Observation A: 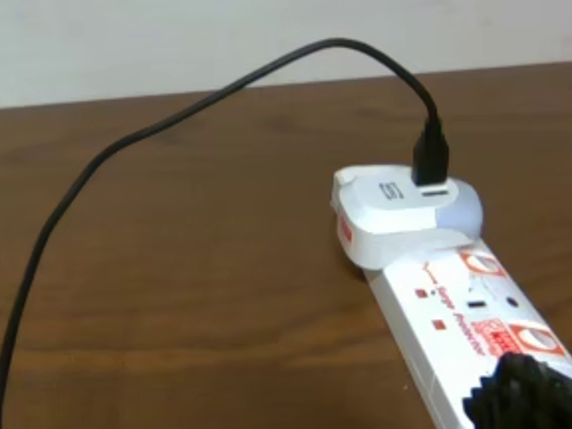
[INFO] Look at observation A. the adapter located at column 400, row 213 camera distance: 35.2 centimeters
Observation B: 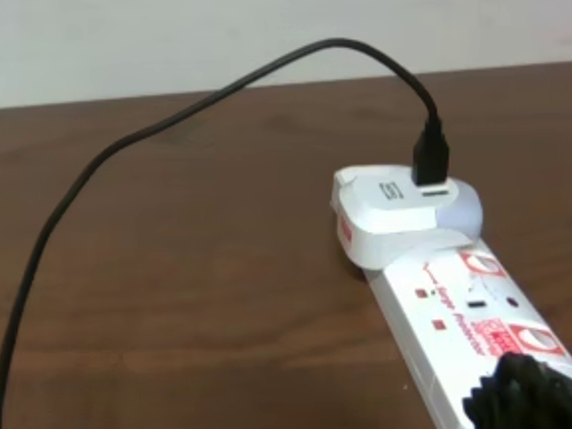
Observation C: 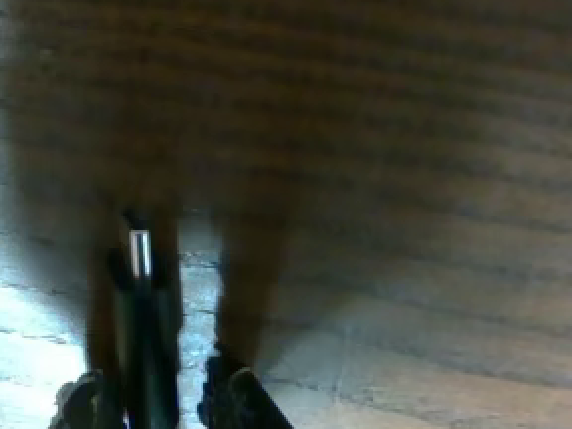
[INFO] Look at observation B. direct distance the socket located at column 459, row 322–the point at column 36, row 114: 42.4 centimeters
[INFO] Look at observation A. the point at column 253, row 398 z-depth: 31.0 centimeters
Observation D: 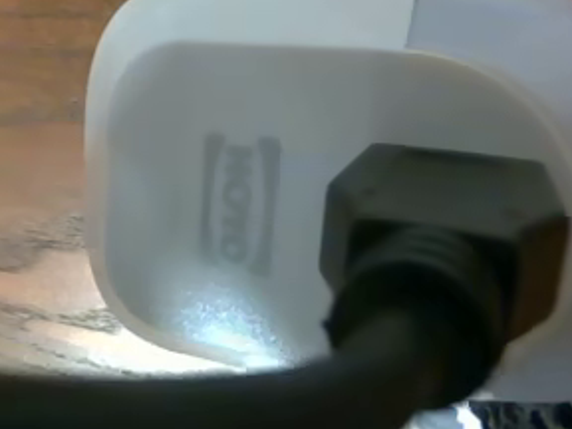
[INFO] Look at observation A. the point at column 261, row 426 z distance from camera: 29.7 centimeters
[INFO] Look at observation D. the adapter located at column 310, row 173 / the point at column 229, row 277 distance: 1.7 centimeters
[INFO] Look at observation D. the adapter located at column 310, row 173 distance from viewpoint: 7.2 centimeters
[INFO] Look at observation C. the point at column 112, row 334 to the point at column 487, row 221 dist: 5.1 centimeters
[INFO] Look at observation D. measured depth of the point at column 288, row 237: 7.5 centimeters
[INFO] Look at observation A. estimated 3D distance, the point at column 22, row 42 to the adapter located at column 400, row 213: 39.1 centimeters
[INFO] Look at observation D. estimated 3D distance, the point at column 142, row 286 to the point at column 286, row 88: 3.2 centimeters
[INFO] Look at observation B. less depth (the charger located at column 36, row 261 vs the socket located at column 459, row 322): The socket
